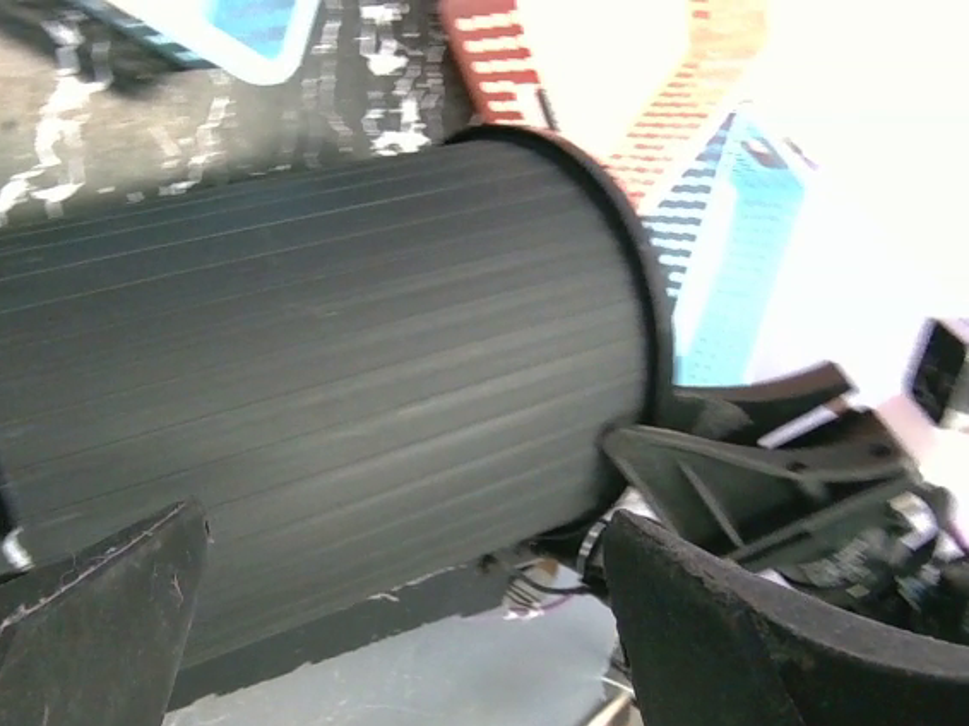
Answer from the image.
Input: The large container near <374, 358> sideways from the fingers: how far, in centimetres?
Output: 1.2 centimetres to the left
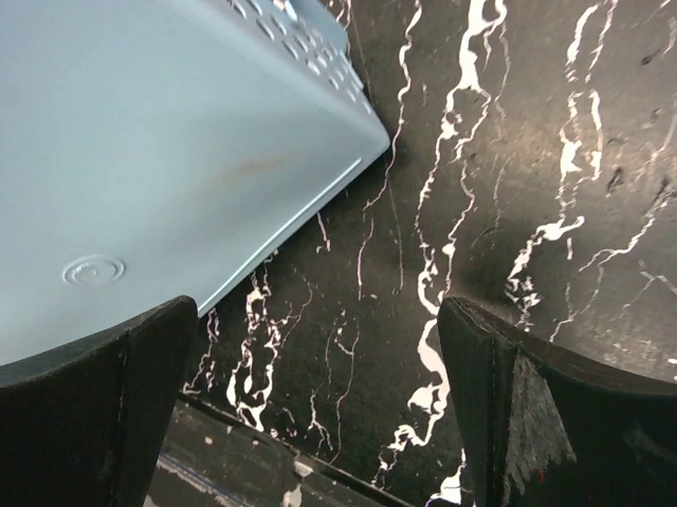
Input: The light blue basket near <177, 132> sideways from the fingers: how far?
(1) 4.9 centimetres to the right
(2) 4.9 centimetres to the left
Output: 2
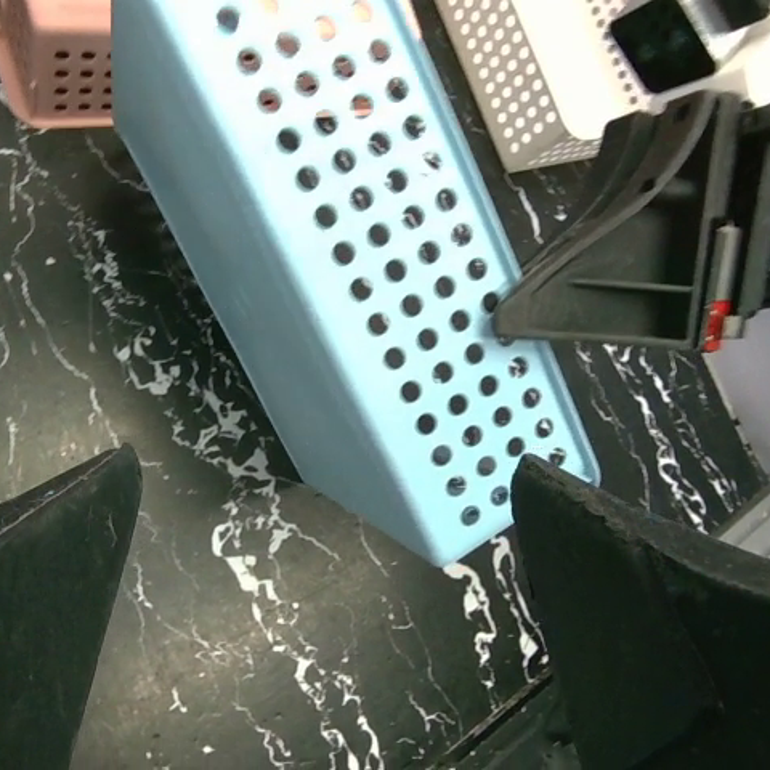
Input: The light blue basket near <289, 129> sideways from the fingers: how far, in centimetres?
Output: 1.3 centimetres to the left
